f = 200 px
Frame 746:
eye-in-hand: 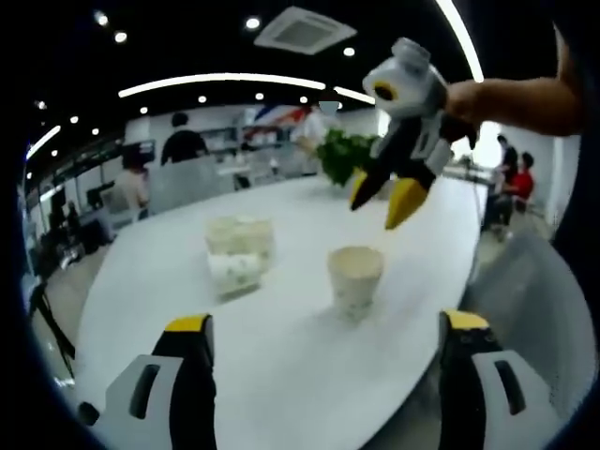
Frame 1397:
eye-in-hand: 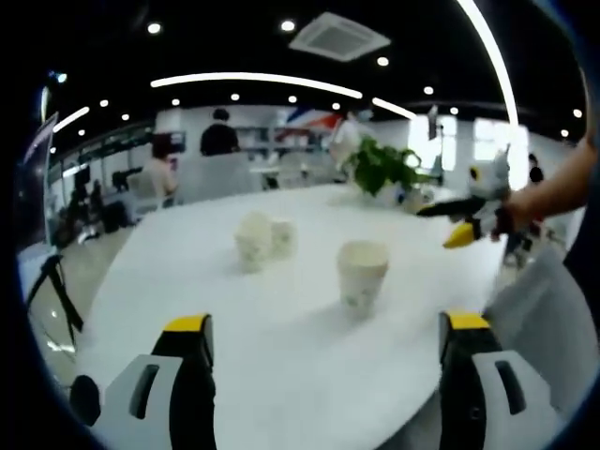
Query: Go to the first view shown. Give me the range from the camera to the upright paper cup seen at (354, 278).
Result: Somewhere near 8.5 in.
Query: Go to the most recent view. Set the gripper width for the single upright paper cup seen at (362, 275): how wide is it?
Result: 2.3 in or so.
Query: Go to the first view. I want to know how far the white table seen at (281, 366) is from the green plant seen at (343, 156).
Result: Roughly 28.9 in in a straight line.
